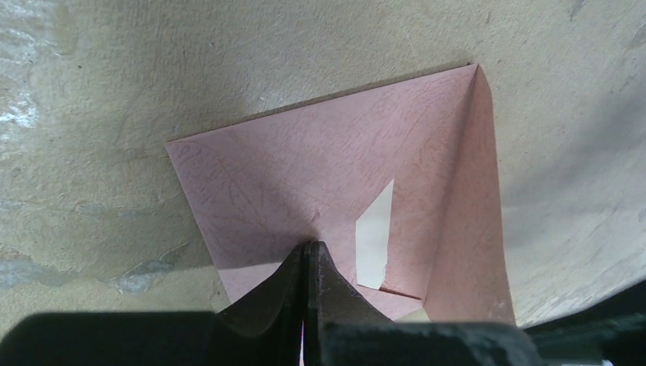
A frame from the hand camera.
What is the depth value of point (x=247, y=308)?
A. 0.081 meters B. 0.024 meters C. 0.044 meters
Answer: A.
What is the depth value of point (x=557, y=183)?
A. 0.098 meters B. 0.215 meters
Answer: B.
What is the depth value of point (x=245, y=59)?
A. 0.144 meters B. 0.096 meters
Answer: B.
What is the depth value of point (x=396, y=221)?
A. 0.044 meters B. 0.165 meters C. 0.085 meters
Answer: B.
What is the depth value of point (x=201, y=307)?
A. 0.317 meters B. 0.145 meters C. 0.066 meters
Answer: B.
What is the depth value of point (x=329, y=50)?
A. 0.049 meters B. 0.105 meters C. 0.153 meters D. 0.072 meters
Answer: B.
